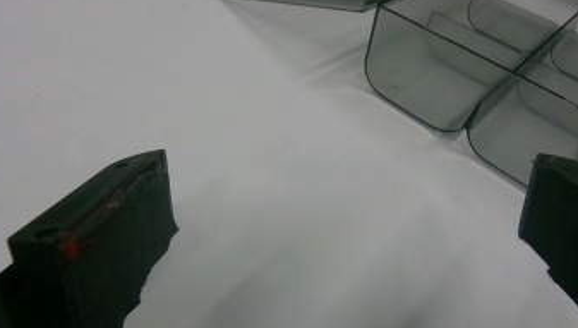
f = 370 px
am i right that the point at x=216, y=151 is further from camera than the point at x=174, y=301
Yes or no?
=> yes
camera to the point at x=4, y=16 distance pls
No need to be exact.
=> approximately 0.22 metres
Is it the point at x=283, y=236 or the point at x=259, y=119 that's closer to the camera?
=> the point at x=283, y=236
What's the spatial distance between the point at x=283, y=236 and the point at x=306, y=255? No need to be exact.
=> approximately 0.01 metres
